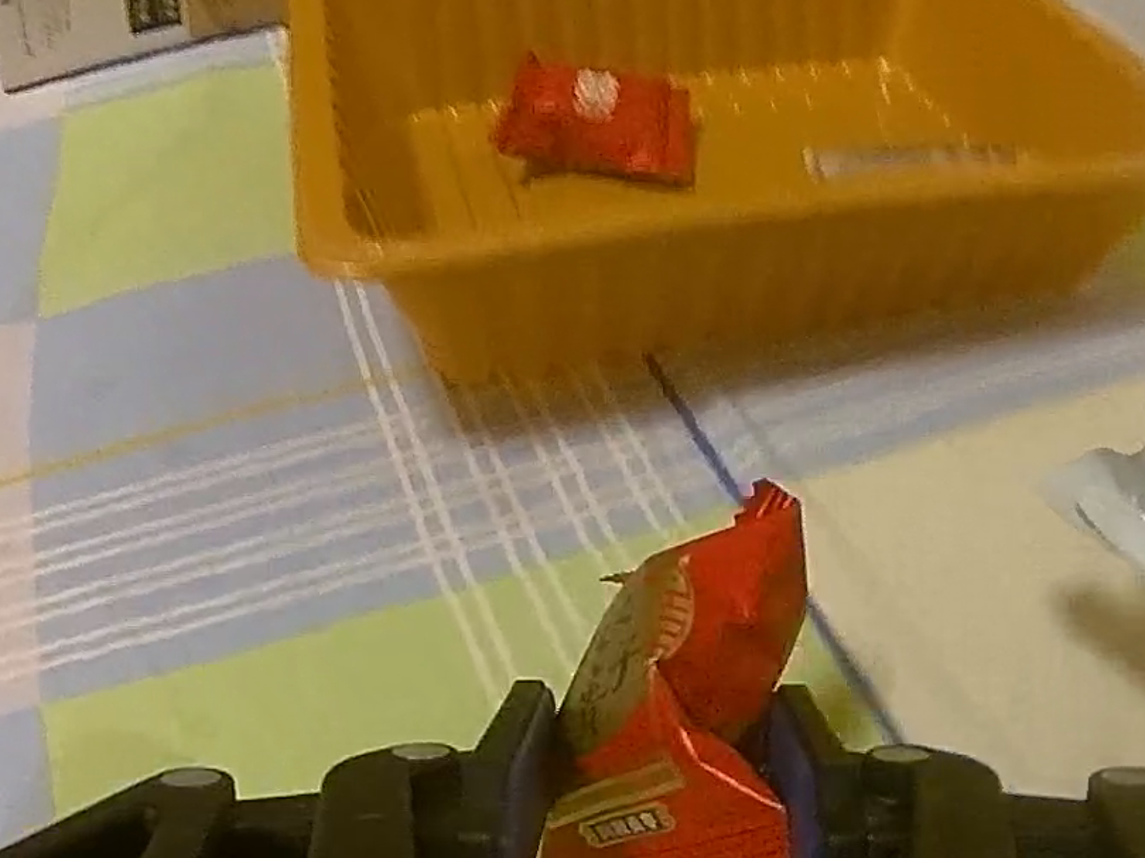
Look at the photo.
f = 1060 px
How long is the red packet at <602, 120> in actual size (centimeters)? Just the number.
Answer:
6.5
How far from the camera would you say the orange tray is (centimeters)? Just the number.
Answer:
42.2
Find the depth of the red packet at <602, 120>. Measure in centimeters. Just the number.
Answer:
34.5
